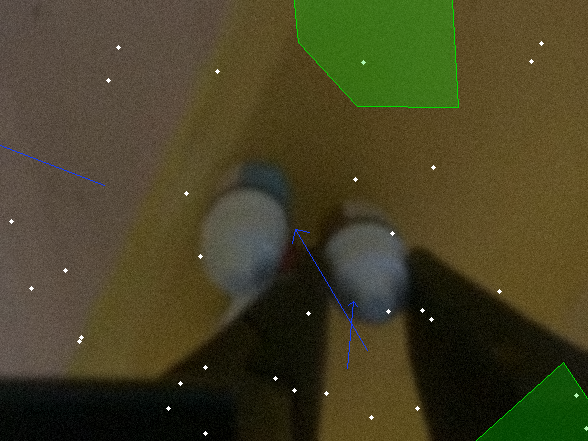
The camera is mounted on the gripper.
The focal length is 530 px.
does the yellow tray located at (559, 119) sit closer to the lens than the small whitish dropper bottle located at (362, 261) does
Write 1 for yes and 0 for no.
0
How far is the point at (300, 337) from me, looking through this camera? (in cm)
It's roughly 7.0 cm from the lens.
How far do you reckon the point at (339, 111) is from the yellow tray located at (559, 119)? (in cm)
Around 5.6 cm, point to point.
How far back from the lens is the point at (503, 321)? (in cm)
Approximately 7.3 cm.
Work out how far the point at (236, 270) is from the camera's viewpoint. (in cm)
9.9 cm, roughly.
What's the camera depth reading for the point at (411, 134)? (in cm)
I'd estimate 13.0 cm.
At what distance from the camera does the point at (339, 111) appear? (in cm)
12.8 cm from the camera.
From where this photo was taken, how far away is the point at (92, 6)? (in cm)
Roughly 11.9 cm from the viewpoint.
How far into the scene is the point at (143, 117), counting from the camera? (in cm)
Estimated at 12.8 cm.
